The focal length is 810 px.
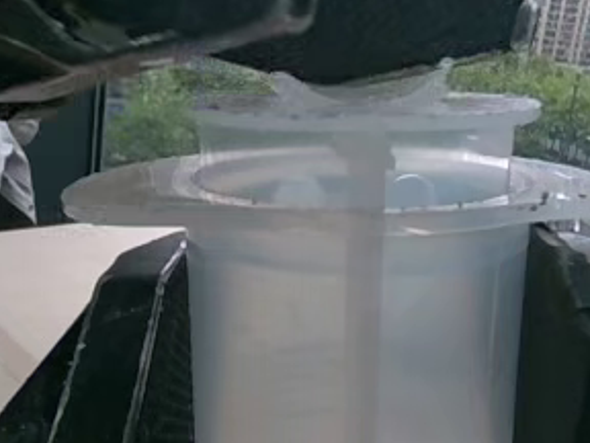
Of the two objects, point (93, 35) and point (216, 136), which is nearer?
point (93, 35)

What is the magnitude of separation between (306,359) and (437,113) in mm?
29

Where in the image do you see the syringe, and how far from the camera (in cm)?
(353, 392), 8.4 cm

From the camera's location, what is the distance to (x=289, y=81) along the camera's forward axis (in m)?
0.096

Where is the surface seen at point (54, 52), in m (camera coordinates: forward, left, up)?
(0.067, 0.020, 0.014)

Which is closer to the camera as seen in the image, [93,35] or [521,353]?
[93,35]

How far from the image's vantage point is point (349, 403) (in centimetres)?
8.4

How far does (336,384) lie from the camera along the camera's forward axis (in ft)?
0.275

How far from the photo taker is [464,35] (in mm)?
88

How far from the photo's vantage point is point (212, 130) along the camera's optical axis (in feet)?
0.287

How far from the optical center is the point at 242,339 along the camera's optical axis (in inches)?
3.37

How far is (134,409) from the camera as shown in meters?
0.064

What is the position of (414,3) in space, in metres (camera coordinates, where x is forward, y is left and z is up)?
(0.087, -0.013, 0.024)

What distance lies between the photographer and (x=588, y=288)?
0.076 metres

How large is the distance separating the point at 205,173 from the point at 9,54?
0.027 metres

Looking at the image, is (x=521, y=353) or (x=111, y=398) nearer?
(x=111, y=398)

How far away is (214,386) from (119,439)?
0.028 metres
